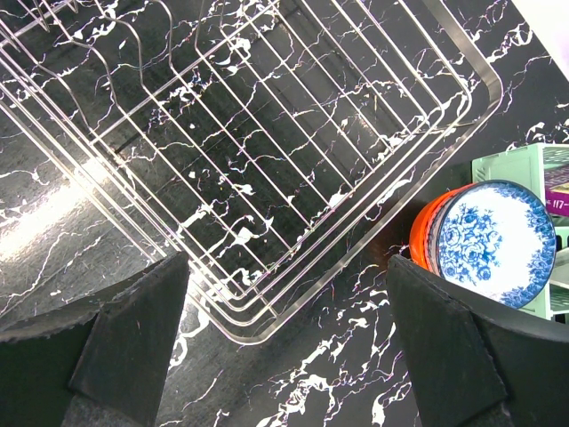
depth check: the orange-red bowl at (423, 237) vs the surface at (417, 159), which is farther the surface at (417, 159)
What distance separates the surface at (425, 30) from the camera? 0.408 m
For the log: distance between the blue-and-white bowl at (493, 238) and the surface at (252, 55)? 0.312 m
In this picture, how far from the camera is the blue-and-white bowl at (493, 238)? 0.351 m
